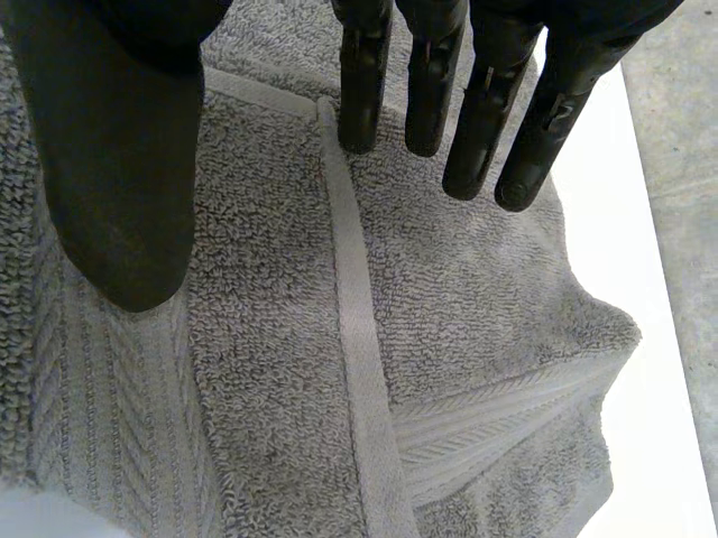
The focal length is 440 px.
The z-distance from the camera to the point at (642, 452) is 36.5cm.
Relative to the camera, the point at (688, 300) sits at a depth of 49.7cm.
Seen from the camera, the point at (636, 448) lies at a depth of 35.7cm.
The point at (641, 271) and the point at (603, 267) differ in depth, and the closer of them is the point at (603, 267).
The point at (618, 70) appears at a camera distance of 59.0cm.
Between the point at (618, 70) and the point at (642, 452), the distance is 49.1cm.
